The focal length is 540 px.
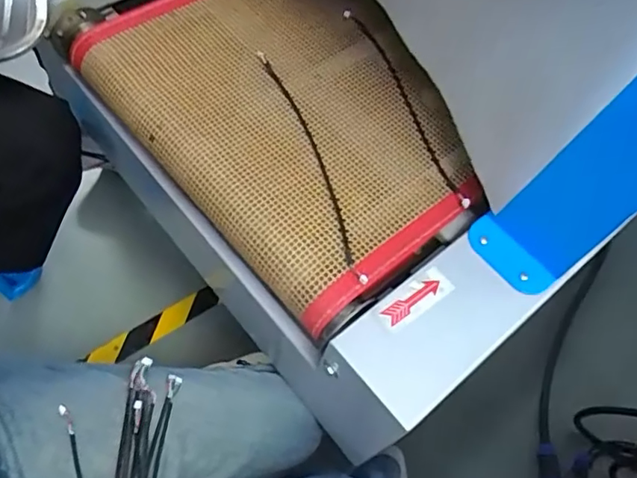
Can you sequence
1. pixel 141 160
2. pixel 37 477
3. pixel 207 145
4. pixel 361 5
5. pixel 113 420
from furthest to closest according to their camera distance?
pixel 361 5 → pixel 141 160 → pixel 207 145 → pixel 113 420 → pixel 37 477

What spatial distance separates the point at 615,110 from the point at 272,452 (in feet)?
1.358

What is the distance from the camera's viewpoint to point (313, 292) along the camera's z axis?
45.1 cm

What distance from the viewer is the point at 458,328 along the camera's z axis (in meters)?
0.435

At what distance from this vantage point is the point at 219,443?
0.501 m

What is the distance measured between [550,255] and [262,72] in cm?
33.6

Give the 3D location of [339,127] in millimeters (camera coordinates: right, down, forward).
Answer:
(21, -114, 555)

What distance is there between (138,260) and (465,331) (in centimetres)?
78.7

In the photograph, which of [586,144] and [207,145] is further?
[207,145]

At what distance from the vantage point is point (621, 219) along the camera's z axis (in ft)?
1.353

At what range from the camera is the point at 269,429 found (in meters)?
0.523

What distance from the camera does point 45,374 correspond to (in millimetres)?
469

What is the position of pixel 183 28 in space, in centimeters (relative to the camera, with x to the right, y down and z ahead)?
(-15.1, -23.5, 59.9)

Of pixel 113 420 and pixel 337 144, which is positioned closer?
pixel 113 420

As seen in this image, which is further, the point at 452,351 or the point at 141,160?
the point at 141,160

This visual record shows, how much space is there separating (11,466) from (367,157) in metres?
0.401

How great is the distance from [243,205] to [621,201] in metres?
0.297

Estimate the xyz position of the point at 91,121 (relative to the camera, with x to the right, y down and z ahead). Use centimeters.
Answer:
(-29.2, -15.1, 68.7)

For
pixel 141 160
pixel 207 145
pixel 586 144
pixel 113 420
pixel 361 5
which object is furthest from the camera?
pixel 361 5

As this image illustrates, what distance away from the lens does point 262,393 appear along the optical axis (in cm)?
55.0

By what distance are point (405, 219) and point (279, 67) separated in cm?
22.2

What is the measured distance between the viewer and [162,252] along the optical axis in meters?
1.040

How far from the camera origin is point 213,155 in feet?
1.676
